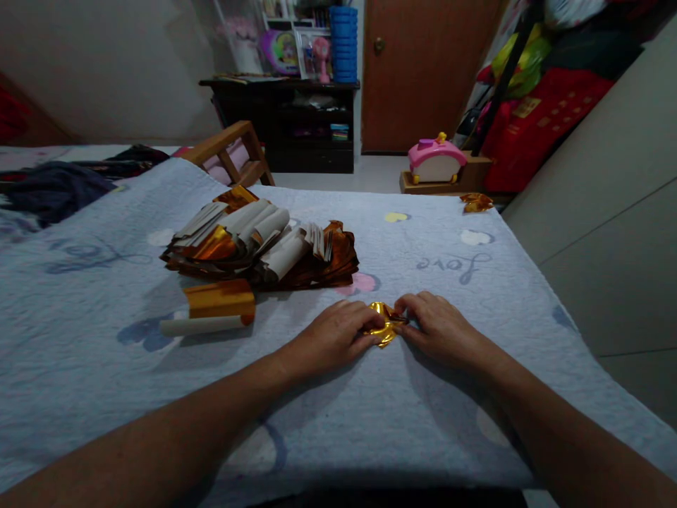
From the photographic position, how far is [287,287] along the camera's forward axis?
35.6cm

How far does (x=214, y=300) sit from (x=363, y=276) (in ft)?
0.76

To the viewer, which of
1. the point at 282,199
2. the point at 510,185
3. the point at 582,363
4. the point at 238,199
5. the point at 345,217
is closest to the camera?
the point at 582,363

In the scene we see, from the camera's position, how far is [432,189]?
1.02 meters

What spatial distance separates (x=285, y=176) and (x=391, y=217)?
154.5 centimetres

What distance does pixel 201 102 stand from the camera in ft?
6.70

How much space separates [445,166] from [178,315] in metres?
1.08

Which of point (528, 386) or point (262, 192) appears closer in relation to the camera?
point (528, 386)

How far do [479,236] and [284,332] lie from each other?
433 millimetres

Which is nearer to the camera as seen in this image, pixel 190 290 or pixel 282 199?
pixel 190 290

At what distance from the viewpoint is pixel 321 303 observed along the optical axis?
339 millimetres

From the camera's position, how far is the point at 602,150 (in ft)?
1.90

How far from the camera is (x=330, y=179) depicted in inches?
74.33

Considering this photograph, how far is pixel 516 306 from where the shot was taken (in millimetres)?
311

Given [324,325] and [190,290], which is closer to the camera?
[324,325]

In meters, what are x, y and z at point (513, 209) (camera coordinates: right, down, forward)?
(0.812, -0.272, 0.926)

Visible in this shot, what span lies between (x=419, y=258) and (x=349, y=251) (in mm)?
141

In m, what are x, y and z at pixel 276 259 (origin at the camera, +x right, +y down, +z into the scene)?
(-0.079, 0.009, 0.298)

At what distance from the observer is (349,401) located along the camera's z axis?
24.6 cm

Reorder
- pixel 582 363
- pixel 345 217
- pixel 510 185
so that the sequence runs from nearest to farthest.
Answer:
pixel 582 363, pixel 345 217, pixel 510 185

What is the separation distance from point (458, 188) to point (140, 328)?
1191 millimetres

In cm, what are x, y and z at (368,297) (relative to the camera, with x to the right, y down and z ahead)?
(4.9, 9.0, 34.0)

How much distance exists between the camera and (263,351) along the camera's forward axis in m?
0.29
